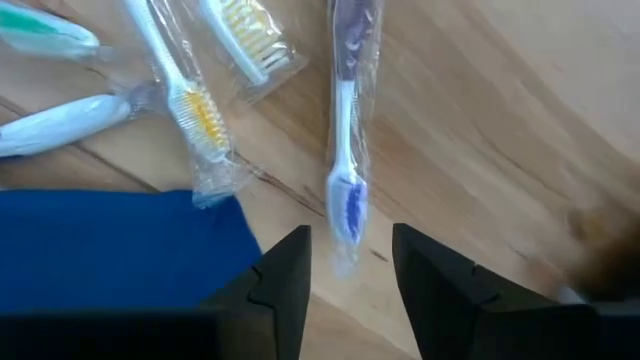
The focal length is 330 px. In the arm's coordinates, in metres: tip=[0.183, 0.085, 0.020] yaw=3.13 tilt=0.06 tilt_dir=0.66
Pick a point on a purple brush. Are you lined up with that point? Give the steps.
Purple brush: pixel (349, 150)
Going straight down, the gripper lands at: (356, 208)
Error right in the image ~ -0.003 m
Error up in the image ~ 0.022 m
Image right, in the arm's axes = (cos(yaw), sin(yaw)) = (cos(3.13), sin(3.13)) = (-1.000, 0.012)
Image up, in the arm's axes = (-sin(yaw), cos(yaw)) = (-0.012, -1.000)
Move = error right * image right + error up * image up = -0.003 * (-1.000, 0.012) + 0.022 * (-0.012, -1.000) = (0.003, -0.022) m
Target = tip + move = (0.183, 0.085) + (0.003, -0.022) = (0.186, 0.063) m
Distance to move = sqrt(0.003**2 + (-0.022)**2) = 0.022 m
Lined up (within 0.02 m)? 0.022 >= 0.02, so no
